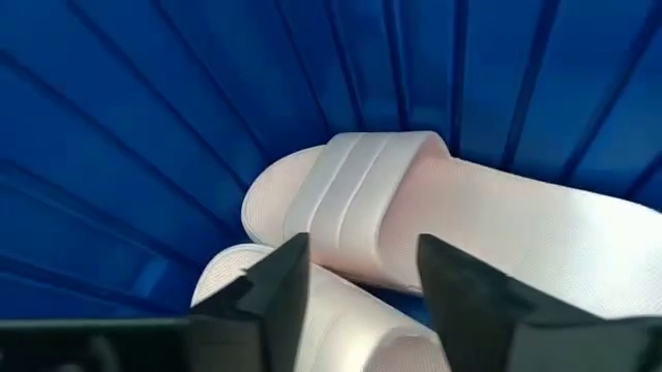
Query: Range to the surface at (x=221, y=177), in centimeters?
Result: 22.1 centimeters.
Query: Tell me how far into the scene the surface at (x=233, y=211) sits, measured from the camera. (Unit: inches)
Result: 9.4 inches.
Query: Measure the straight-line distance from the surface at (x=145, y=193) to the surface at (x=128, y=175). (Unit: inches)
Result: 0.6 inches.
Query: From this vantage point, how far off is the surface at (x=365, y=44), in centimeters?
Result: 16.4 centimeters.
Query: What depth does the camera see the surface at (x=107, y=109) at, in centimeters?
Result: 15.2 centimeters.
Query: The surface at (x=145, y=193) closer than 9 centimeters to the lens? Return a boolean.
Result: False
